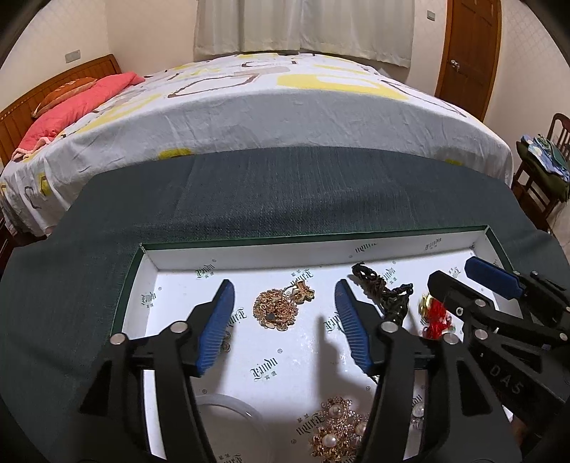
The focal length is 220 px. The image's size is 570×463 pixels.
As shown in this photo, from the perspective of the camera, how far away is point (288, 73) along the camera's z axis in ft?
1.518

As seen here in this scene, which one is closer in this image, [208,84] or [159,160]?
[159,160]

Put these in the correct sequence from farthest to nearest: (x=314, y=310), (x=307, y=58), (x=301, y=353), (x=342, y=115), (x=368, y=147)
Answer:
(x=307, y=58) > (x=368, y=147) > (x=342, y=115) > (x=314, y=310) > (x=301, y=353)

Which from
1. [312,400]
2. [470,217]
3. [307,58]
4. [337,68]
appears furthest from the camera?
[307,58]

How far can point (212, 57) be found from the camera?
1.213m

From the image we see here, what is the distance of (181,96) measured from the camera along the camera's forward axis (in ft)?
1.210

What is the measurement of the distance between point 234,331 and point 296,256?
0.232 ft

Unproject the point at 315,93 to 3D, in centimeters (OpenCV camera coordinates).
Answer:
(5.0, -22.6, 31.0)

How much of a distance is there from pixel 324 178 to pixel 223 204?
0.132 metres

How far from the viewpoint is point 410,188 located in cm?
27.1

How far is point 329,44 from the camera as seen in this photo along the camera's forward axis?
113.3cm

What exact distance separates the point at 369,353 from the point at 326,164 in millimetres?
279

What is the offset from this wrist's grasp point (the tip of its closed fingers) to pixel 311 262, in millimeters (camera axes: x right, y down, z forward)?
(20, -10, 38)

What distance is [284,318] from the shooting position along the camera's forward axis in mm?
145

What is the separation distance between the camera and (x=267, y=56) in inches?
41.71

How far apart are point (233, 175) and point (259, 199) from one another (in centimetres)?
6.8

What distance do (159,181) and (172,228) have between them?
138mm

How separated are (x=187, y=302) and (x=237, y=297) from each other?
4.1 cm

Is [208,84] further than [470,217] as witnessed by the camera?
Yes

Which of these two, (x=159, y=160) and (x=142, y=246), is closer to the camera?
(x=142, y=246)

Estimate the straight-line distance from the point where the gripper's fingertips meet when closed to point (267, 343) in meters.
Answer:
0.043

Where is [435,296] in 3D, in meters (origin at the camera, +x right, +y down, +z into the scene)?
(0.099, 0.044, 0.116)

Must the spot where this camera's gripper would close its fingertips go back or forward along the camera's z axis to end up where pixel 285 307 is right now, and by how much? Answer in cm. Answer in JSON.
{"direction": "forward", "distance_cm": 2.0}

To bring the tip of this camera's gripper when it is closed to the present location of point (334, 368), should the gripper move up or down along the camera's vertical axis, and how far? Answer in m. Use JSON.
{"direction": "down", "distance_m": 0.056}

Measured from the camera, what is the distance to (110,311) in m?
0.138

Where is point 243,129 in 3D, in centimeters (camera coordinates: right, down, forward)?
(-7.1, -17.1, 33.9)

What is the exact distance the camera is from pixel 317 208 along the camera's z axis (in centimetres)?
24.2
